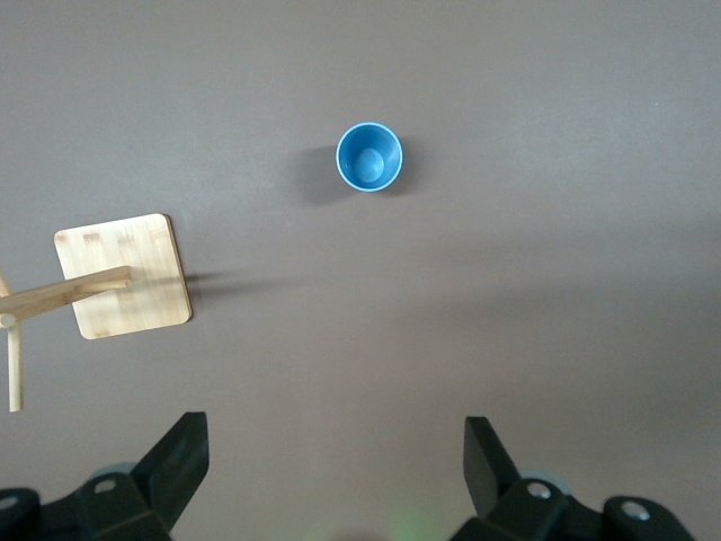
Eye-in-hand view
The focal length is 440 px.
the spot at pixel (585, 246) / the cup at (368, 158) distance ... 34.7 cm.
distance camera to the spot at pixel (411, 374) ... 66.7 cm.
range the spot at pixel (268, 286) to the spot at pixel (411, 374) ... 25.3 cm.
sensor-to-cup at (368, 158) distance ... 61.5 cm.
